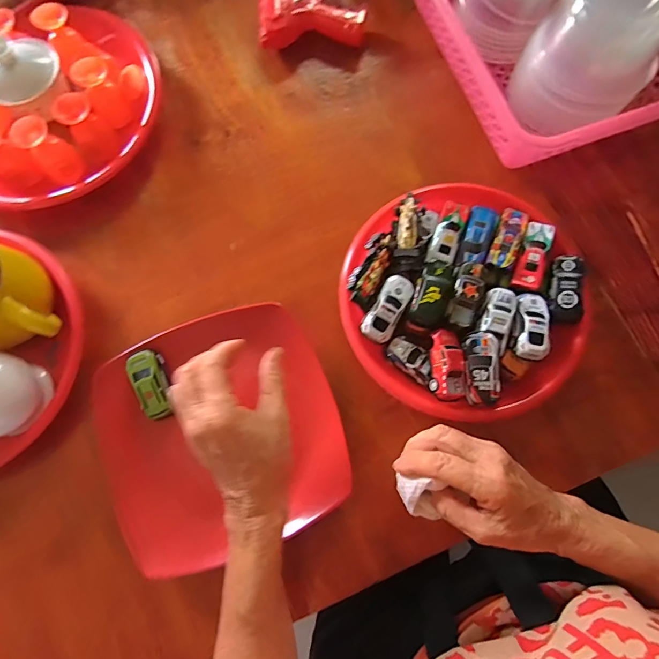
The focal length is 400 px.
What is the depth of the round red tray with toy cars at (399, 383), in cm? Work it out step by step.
Endpoints: (337, 302), (589, 302)
Real span ≈ 24.0 cm
Apparent span = 589 − 337 = 252 px
Distance from the camera = focal length × real span / apparent span = 400 × 24.0 / 252 = 38.1 cm
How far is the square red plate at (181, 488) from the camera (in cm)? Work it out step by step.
Endpoints: (107, 476), (334, 401)
Real span ≈ 21.7 cm
Apparent span = √((334 − 107)² + (476 − 401)²) = 239 px
Distance from the camera = focal length × real span / apparent span = 400 × 21.7 / 239 = 36.3 cm
